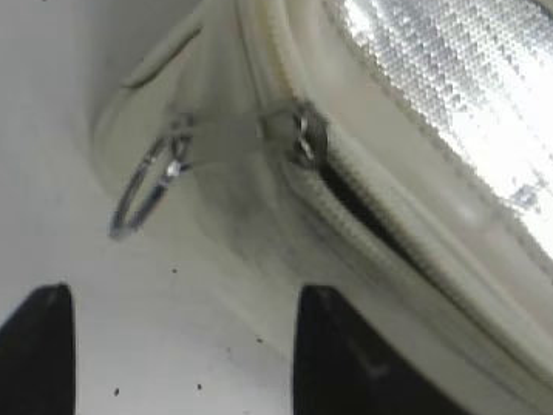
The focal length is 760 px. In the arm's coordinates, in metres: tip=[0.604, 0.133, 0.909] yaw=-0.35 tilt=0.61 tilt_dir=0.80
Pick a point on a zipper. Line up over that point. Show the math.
Zipper: at (354, 205)
Spot straight below the gripper: (58, 316)
Error right in the image ≈ 0.032 m
Error up in the image ≈ 0.026 m
Image right, in the arm's axes = (cos(yaw), sin(yaw)) = (cos(-0.35), sin(-0.35)) = (0.939, -0.343)
Image up, in the arm's axes = (-sin(yaw), cos(yaw)) = (0.343, 0.939)
Move = error right · image right + error up · image up = 0.032 · (0.939, -0.343) + 0.026 · (0.343, 0.939) = (0.039, 0.013) m
Target = tip + move = (0.604, 0.133) + (0.039, 0.013) = (0.643, 0.146) m
Length of the move = √(0.039² + 0.013²) = 0.041 m
Already lined up (within 0.02 m)? 0.041 ≥ 0.02, so no
